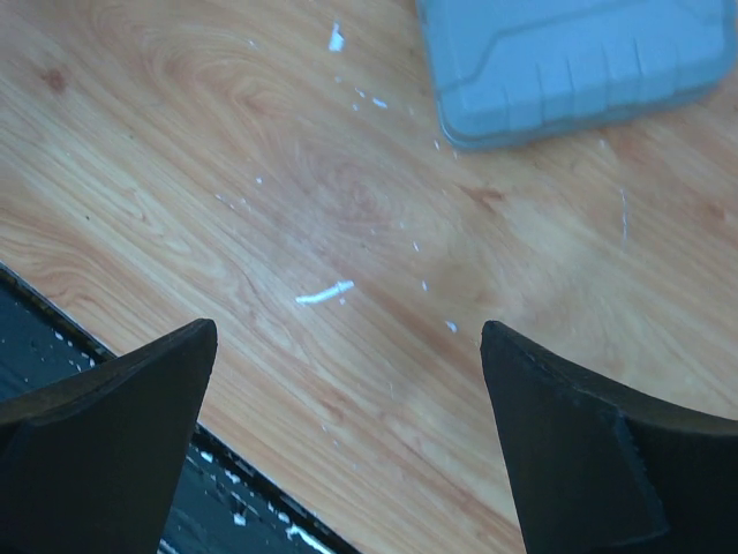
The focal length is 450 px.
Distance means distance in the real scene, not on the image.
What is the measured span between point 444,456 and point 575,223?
143mm

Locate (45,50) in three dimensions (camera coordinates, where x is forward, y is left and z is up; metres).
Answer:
(0.267, 0.193, 0.135)

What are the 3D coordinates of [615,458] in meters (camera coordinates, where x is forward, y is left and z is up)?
(0.071, -0.040, -0.030)

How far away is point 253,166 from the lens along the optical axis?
253 millimetres

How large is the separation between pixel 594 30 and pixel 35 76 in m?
0.307

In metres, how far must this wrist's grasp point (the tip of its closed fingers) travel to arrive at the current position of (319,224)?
0.112

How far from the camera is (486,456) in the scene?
0.797 feet

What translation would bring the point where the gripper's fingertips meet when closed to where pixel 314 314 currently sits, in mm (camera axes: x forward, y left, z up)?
(103, 22, -3)

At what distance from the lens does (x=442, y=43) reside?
18.7 cm

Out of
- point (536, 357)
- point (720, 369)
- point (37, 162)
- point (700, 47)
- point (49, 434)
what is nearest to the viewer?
point (49, 434)

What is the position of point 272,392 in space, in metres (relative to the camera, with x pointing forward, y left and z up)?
(0.259, 0.054, -0.069)

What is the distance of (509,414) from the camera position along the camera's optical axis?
122mm

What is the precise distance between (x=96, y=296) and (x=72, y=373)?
53mm

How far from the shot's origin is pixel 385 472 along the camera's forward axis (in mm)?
252

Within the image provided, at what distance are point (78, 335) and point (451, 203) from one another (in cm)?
24.2

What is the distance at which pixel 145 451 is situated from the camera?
0.339ft

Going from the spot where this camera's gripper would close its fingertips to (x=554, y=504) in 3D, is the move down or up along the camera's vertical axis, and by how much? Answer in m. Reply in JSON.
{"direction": "down", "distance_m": 0.029}

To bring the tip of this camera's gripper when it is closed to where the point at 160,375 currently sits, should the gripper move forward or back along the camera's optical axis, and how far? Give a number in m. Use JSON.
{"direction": "back", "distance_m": 0.039}

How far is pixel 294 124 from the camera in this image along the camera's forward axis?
0.812 feet

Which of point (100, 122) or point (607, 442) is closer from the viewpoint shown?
point (607, 442)

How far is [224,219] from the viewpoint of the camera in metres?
0.257

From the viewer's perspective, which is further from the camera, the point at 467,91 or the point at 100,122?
the point at 100,122

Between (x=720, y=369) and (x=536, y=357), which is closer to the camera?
(x=536, y=357)

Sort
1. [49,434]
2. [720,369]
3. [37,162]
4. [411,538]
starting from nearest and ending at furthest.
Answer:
[49,434]
[720,369]
[411,538]
[37,162]

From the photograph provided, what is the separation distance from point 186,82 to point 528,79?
187 millimetres

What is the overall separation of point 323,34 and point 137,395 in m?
0.214

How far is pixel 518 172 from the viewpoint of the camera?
23.1 cm
